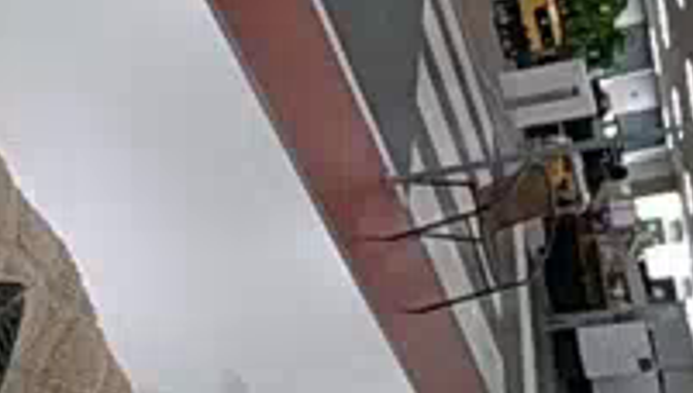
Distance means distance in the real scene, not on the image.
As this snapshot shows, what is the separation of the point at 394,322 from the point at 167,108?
311.0 centimetres

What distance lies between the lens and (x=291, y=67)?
9.234ft

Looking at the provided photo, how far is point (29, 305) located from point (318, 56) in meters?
2.961

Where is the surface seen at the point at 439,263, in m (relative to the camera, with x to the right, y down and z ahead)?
(0.538, 0.383, 4.468)

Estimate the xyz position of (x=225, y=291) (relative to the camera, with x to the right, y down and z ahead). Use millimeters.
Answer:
(-73, 57, 458)

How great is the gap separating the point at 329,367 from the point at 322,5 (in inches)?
114.68

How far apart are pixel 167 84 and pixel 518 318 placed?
691.8 cm

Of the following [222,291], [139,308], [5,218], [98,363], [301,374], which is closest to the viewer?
[5,218]

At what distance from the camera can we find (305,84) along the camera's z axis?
291.3 cm

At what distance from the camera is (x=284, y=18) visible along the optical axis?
2.850m

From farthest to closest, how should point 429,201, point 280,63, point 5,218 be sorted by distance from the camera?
point 429,201, point 280,63, point 5,218

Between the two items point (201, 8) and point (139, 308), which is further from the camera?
point (201, 8)

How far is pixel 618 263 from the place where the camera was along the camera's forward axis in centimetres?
933.1

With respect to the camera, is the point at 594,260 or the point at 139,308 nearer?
the point at 139,308

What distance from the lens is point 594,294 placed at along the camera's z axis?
9.216 m

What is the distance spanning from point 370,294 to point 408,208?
3.217ft

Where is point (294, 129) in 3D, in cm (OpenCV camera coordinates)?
(-19.2, -24.9, 272.5)

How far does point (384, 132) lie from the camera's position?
388.7 centimetres

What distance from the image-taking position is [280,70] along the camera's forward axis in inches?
106.46

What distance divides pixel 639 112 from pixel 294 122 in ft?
26.604

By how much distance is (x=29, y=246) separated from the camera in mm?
256

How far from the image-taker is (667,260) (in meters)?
9.684

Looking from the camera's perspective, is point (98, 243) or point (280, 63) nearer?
point (98, 243)
